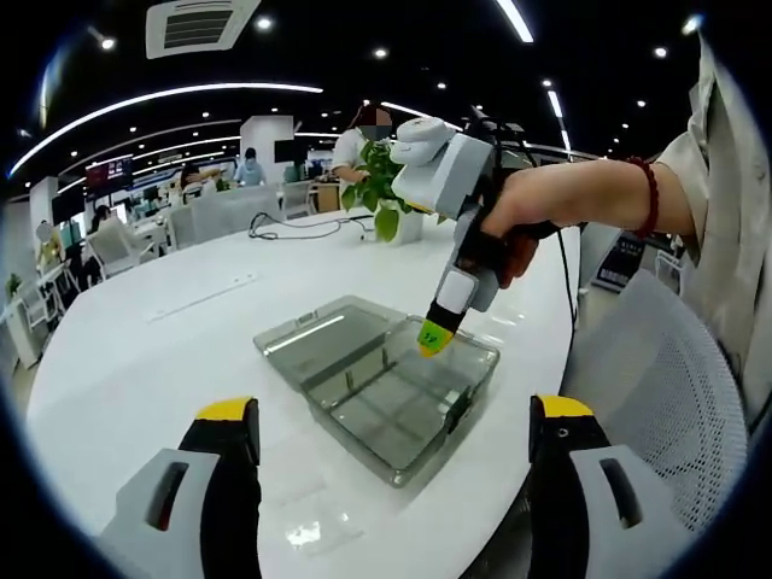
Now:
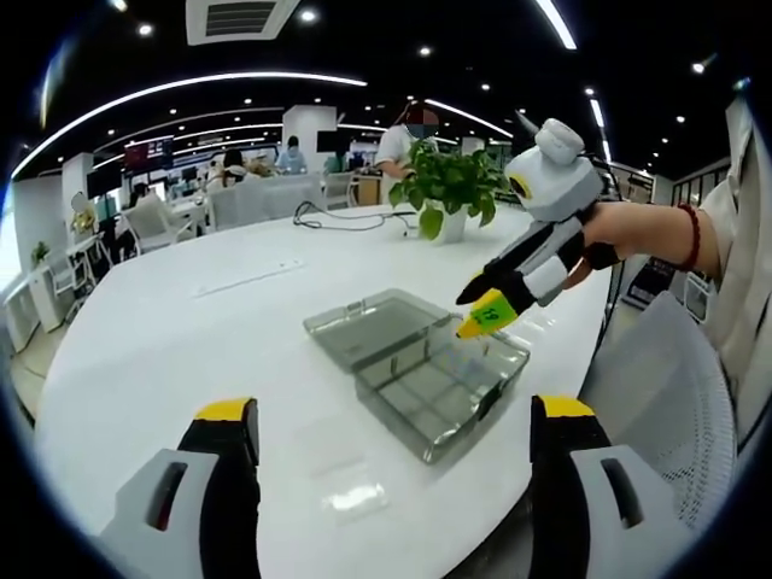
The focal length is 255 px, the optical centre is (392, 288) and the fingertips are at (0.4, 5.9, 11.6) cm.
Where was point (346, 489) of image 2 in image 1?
[310, 519]
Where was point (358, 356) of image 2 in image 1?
[311, 372]
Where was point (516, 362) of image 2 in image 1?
[486, 363]
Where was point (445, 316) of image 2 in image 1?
[402, 320]
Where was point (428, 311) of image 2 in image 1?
[385, 317]
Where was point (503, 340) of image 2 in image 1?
[469, 340]
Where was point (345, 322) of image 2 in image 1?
[298, 336]
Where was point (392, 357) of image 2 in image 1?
[346, 371]
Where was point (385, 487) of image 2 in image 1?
[352, 516]
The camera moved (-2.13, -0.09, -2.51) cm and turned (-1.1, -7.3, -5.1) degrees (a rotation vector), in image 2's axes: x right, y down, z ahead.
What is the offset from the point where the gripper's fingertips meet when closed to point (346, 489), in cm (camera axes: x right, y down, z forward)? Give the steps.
Same point in image 1: (310, 519)
Lens distortion: too large to triangulate
Depth by eye: about 15.7 cm
Right of the camera: about -3.8 cm
Down from the camera: about 16.3 cm
Offset = (right, down, depth) - fingertips = (-3.8, 16.3, 15.7) - (0.4, 5.9, 11.6) = (-4.2, 10.4, 4.1) cm
Is that point where the fingertips would close? no
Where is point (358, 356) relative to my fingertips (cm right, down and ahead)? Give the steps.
Same point in image 1: (311, 372)
Lens distortion: too large to triangulate
Depth by eye: about 26.8 cm
Right of the camera: about -3.6 cm
Down from the camera: about 7.4 cm
Offset = (right, down, depth) - fingertips = (-3.6, 7.4, 26.8) - (0.4, 5.9, 11.6) = (-4.0, 1.5, 15.2) cm
Is that point where the fingertips would close? no
